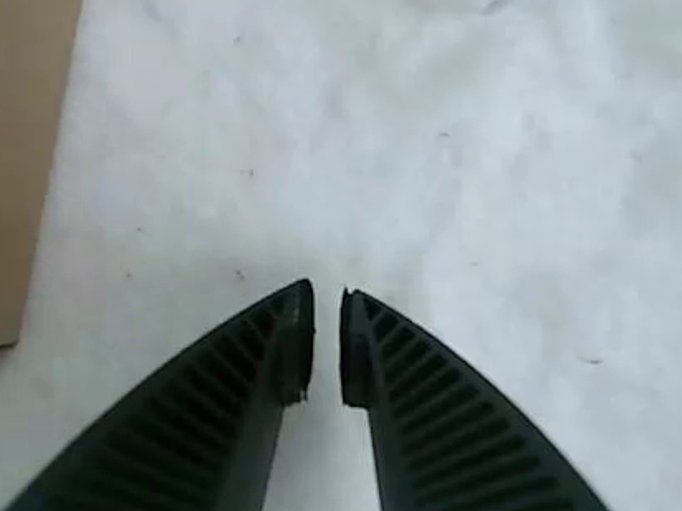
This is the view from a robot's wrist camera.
i need the depth for the spot at pixel [7, 473]
Use centimeters. Format: JSON
Answer:
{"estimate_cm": 16.7}
Seen from the camera, which is farther off, the spot at pixel [22, 452] or the spot at pixel [197, 397]? Format: JSON
Answer:
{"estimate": "spot at pixel [22, 452]"}
How far apart, point to point, are the spot at pixel [7, 473] and the spot at pixel [268, 83] in centimeters? Format: JSON
Answer:
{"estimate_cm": 10.5}
Along the viewing direction, how far away is the spot at pixel [671, 343] in centimeters? Format: JSON
Answer:
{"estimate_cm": 18.0}
Less than 7.1 centimetres from the camera: is that where the spot at pixel [268, 83] is? Format: JSON
Answer:
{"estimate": false}
